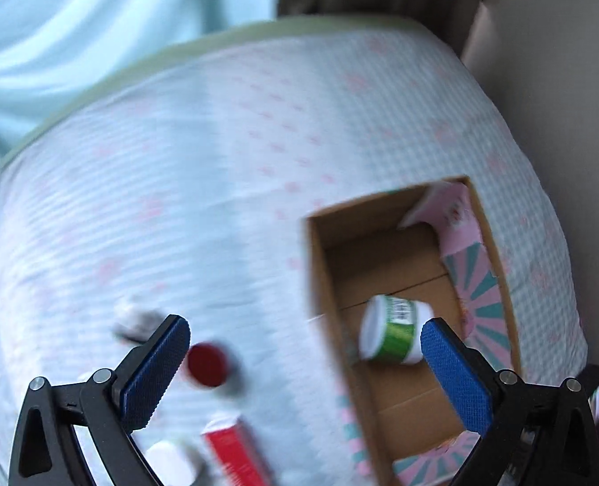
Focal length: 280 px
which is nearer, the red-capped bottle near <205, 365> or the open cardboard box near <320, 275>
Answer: That's the open cardboard box.
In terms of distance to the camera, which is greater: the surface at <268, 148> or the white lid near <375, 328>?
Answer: The surface at <268, 148>, I'd say.
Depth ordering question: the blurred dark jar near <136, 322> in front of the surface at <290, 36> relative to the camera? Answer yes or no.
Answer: yes
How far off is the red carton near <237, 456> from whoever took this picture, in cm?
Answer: 22.0 centimeters from the camera.
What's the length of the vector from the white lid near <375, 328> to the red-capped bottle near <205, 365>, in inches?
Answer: Just about 6.8 inches.
